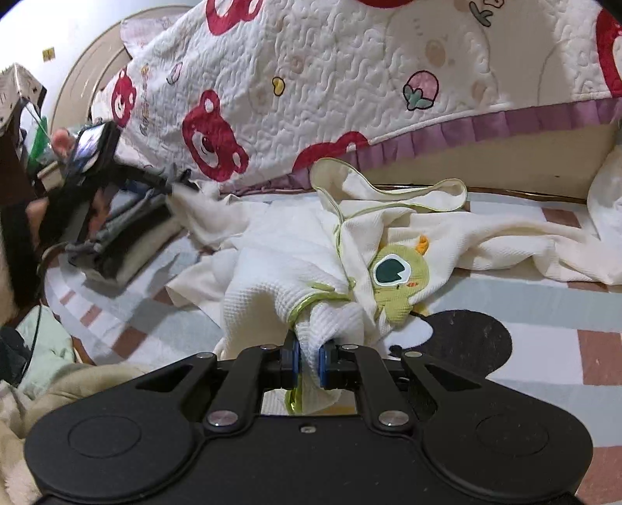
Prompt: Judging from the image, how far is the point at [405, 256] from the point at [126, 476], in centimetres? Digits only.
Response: 33.7

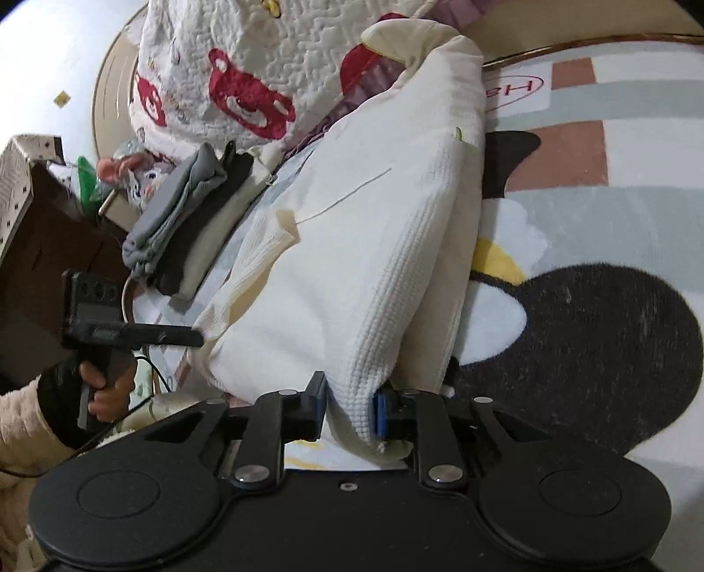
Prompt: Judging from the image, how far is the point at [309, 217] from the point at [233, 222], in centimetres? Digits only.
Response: 40.6

